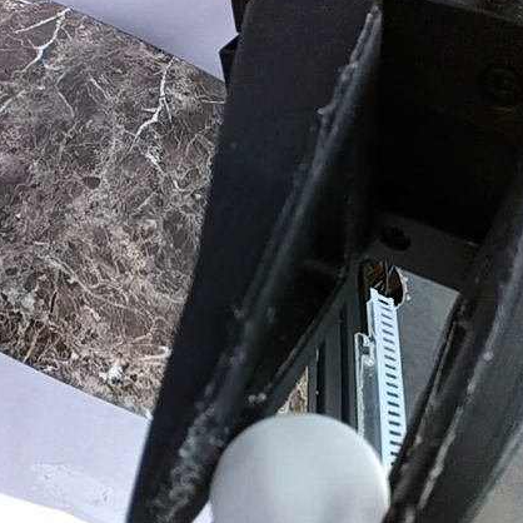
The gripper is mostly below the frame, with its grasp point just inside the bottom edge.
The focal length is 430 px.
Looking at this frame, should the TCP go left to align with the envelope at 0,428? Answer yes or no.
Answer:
Yes.
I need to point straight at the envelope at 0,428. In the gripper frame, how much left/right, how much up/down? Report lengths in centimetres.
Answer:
Left: 17.9 centimetres, down: 8.1 centimetres.
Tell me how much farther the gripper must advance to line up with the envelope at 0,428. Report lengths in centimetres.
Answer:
9.9 centimetres.
